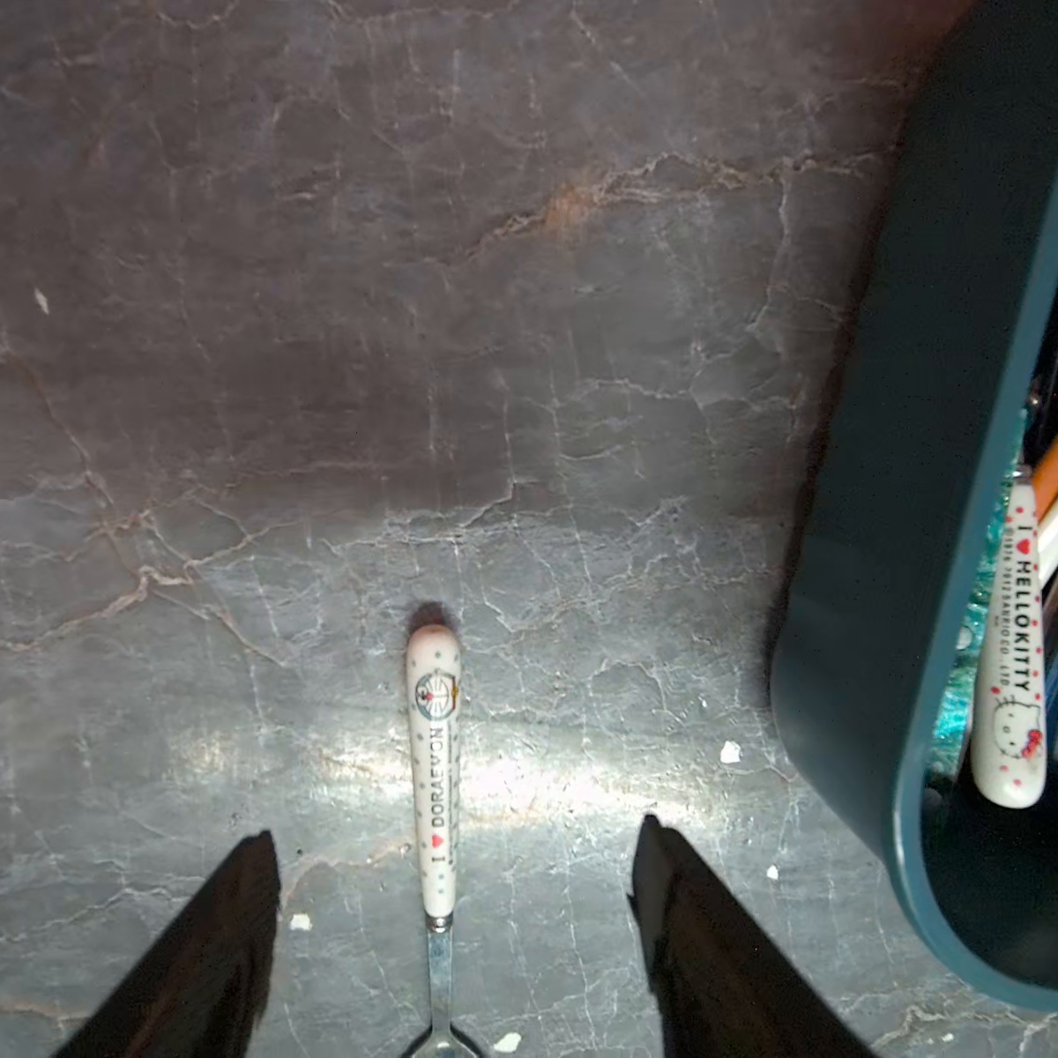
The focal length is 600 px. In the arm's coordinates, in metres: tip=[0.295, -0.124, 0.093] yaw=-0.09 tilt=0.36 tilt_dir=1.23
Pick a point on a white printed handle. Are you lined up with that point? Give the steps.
White printed handle: at (434, 648)
Spot straight below the gripper: (436, 688)
Gap right in the picture: about -0.001 m
Gap up in the picture: about 0.010 m
Picture right, in the arm's axes = (cos(yaw), sin(yaw)) = (cos(-0.09), sin(-0.09)) = (0.996, -0.090)
Picture up, in the arm's axes = (-sin(yaw), cos(yaw)) = (0.090, 0.996)
Move = gap right * picture right + gap up * picture up = -0.001 * (0.996, -0.090) + 0.010 * (0.090, 0.996) = (0.000, 0.010) m
New position = tip + move = (0.295, -0.124) + (0.000, 0.010) = (0.295, -0.114) m
Length of the move = sqrt(0.000^2 + 0.010^2) = 0.010 m
Lined up (within 0.02 m)? 0.010 < 0.02, so yes
